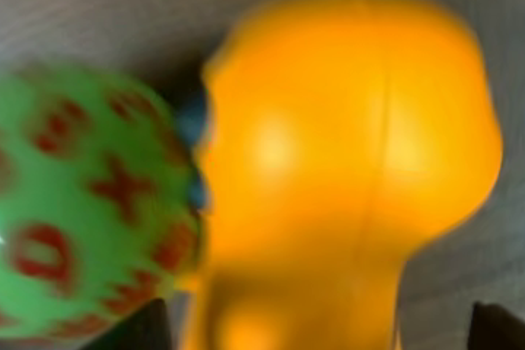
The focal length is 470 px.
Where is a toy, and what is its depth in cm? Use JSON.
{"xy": [352, 152], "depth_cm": 8.4}
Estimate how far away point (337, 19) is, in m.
0.085
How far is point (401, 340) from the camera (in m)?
0.157
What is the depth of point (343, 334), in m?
0.089
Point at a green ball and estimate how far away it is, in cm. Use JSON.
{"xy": [40, 225], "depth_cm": 8.3}
